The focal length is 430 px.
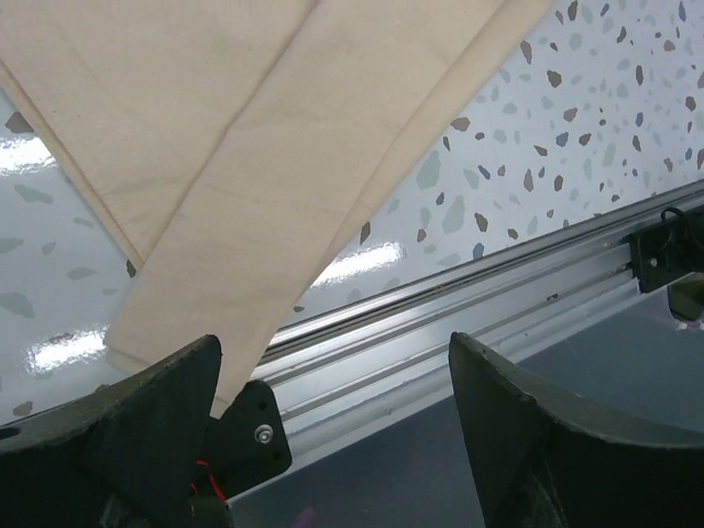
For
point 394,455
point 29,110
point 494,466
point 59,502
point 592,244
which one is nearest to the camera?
point 59,502

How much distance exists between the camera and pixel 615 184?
0.45m

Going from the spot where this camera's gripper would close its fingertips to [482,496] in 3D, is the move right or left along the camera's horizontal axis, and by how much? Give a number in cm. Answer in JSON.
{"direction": "right", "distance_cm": 4.1}

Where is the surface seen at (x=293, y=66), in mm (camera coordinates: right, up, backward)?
(-46, 139, -294)

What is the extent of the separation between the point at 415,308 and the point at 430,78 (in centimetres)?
18.6

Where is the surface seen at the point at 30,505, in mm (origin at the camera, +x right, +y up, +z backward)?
(-46, -33, -60)

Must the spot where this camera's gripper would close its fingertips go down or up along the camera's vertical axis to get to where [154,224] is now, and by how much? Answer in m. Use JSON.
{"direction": "up", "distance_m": 0.051}

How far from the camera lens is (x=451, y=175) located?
360 millimetres

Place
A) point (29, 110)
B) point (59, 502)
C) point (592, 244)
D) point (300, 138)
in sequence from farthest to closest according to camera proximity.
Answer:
point (592, 244) → point (300, 138) → point (29, 110) → point (59, 502)

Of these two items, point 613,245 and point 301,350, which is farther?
point 613,245

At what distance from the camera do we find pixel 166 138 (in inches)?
10.47

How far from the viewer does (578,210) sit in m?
0.43

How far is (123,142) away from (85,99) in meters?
0.03

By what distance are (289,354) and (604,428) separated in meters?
0.26

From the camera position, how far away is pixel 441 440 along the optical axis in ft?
1.23

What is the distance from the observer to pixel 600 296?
45.0 cm

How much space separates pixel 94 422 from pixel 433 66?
1.130ft

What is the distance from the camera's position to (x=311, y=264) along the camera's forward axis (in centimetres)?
31.4

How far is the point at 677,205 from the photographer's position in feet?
1.64

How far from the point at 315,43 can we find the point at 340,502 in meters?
0.35

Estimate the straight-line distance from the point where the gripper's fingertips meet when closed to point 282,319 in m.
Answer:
0.17

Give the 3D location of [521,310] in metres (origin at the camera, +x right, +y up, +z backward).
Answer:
(0.154, -0.041, -0.405)

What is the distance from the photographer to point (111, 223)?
257 millimetres

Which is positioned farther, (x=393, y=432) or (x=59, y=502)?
(x=393, y=432)

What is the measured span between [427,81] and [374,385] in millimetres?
246

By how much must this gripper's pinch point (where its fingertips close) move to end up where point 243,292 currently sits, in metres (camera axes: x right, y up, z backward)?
(-0.071, 0.008, -0.146)
